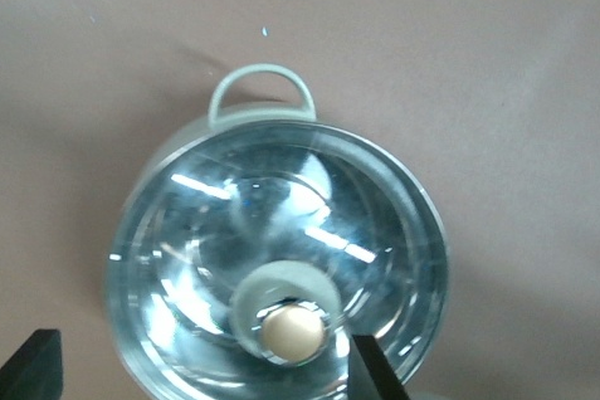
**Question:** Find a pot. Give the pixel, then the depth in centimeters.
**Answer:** 206,247, 43 centimeters

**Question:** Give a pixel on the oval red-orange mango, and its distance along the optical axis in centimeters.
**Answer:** I'd need a view that shows the oval red-orange mango, and this one doesn't.

